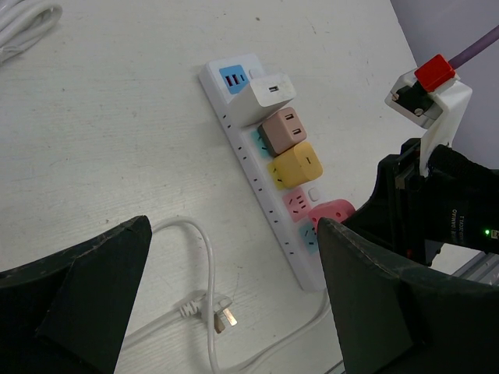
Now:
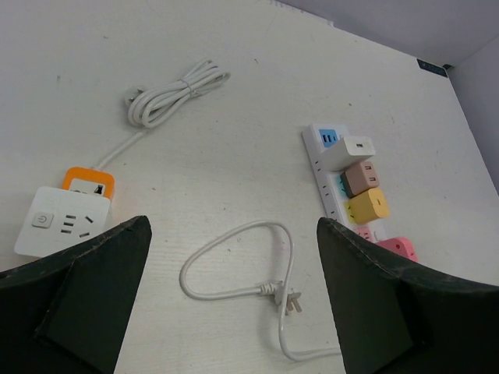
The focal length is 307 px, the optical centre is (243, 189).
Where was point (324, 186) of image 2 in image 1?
[240, 147]
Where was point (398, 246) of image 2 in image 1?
[338, 214]
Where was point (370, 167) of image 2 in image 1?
[292, 115]
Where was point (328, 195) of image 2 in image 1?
[246, 158]
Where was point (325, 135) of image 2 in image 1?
[229, 75]
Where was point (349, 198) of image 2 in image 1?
[273, 157]
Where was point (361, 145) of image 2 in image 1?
[275, 87]
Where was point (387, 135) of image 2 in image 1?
[309, 53]
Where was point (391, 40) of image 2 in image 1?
out of view
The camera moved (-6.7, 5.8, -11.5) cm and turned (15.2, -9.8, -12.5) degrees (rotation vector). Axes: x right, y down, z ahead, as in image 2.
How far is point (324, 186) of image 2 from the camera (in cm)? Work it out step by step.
Same point in image 1: (240, 147)
Lens distortion: small
Without the rotation = (240, 147) rotated by (-15.2, 9.8, 12.5) degrees = (293, 235)
Disparity in y = 235 - 186 = 49 px
Pixels from centre = 235 - 189 = 46 px
Depth = (focal length * move down - pixels from centre * move ahead) / disparity = (307 * 5.8 - 46 * (-11.5)) / 49 = (1780.6 - (-529)) / 49 = 2309.6 / 49 = 47.1 cm
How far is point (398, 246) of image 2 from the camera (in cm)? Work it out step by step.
Same point in image 1: (338, 214)
Lens distortion: small
Without the rotation = (338, 214) rotated by (-15.2, 9.8, 12.5) degrees = (390, 335)
Disparity in y = 335 - 246 = 89 px
Pixels from centre = 335 - 189 = 146 px
Depth = (focal length * move down - pixels from centre * move ahead) / disparity = (307 * 5.8 - 146 * (-11.5)) / 89 = (1780.6 - (-1679)) / 89 = 3459.6 / 89 = 38.9 cm
